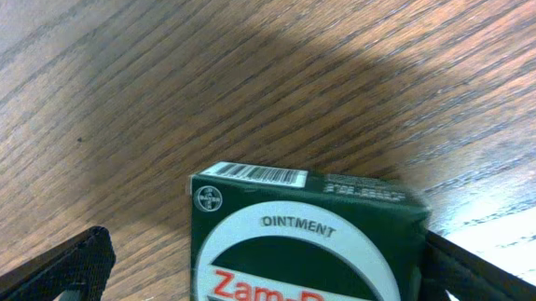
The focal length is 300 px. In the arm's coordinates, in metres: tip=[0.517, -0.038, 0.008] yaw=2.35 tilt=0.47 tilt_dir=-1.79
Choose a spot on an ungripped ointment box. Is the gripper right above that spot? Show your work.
Ungripped ointment box: at (307, 231)
Where the gripper would land: (245, 240)
Offset right in the picture: about 0.020 m
Offset up in the picture: about 0.011 m
Picture right, in the arm's axes = (cos(yaw), sin(yaw)) = (cos(2.35), sin(2.35)) = (-0.703, 0.711)
Picture up, in the arm's axes = (-sin(yaw), cos(yaw)) = (-0.711, -0.703)
Move = offset right * picture right + offset up * picture up = 0.020 * (-0.703, 0.711) + 0.011 * (-0.711, -0.703) = (-0.022, 0.006) m
Goal = tip + move = (0.517, -0.038) + (-0.022, 0.006) = (0.495, -0.032) m
Distance to move = sqrt((-0.022)^2 + 0.006^2) = 0.023 m
Lined up (within 0.02 m)? 0.023 >= 0.02, so no
